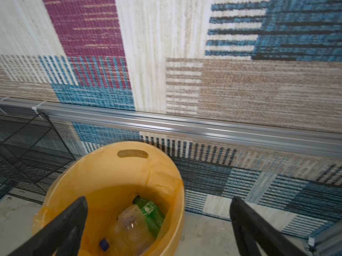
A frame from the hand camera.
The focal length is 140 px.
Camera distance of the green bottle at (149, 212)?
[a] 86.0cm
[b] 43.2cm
[b]
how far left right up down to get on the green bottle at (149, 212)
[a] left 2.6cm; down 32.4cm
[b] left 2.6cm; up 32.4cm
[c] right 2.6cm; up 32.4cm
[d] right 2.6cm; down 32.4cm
[a]
